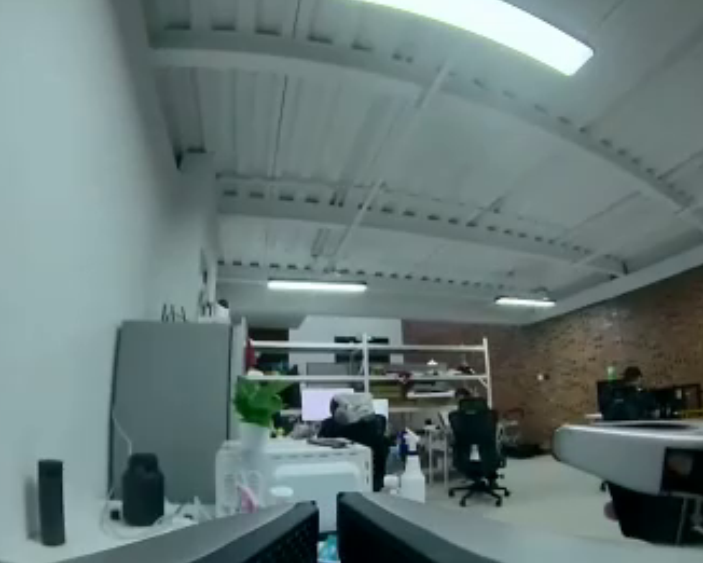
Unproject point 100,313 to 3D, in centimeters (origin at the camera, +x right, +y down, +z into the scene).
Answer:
(-96.6, 9.9, 103.9)

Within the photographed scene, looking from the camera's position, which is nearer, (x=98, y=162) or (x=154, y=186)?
(x=98, y=162)

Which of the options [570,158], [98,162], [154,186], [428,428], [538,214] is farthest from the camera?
[428,428]

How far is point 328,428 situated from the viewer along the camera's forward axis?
92.89 inches

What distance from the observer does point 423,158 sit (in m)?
2.475

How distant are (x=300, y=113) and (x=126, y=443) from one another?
2.096m

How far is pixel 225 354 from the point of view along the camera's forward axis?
1.269 meters

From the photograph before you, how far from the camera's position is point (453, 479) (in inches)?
144.98

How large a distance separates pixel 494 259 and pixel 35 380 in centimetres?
454.7

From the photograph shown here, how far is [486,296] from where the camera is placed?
4.979m

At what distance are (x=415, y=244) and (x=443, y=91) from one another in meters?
2.222

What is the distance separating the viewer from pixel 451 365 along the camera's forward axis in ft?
15.611

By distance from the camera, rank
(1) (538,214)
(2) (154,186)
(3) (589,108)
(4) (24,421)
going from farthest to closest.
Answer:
(1) (538,214) → (3) (589,108) → (2) (154,186) → (4) (24,421)

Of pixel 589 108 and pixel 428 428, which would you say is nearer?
pixel 589 108

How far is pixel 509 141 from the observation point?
226.7cm

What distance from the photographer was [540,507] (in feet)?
8.174

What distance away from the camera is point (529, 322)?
17.574 feet

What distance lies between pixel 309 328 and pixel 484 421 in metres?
2.510

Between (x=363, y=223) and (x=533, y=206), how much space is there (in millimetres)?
1698

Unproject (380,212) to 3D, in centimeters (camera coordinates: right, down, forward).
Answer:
(28.4, -67.1, 316.1)

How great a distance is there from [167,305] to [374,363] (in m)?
3.151

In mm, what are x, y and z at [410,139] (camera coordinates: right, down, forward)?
(431, -1026, 2286)

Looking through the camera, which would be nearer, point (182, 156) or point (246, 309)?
point (182, 156)
